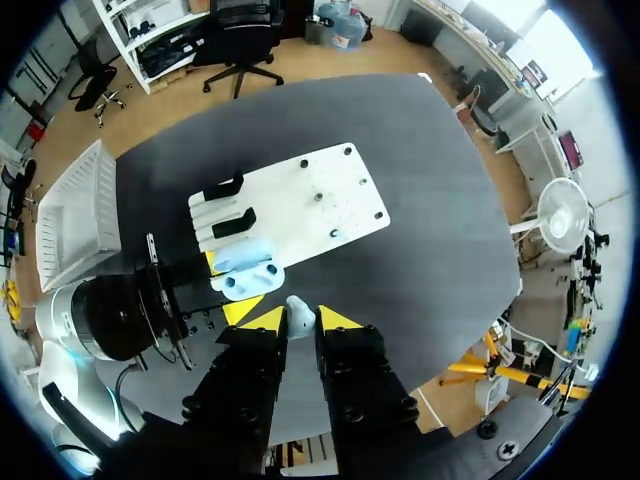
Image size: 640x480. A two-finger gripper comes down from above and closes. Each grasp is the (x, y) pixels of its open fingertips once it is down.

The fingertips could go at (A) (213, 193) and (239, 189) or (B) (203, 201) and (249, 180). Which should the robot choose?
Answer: B

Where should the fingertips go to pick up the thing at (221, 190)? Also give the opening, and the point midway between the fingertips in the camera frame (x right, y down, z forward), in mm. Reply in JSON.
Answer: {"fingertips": [[222, 180], [230, 203]], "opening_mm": 43, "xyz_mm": [-126, -64, 305]}

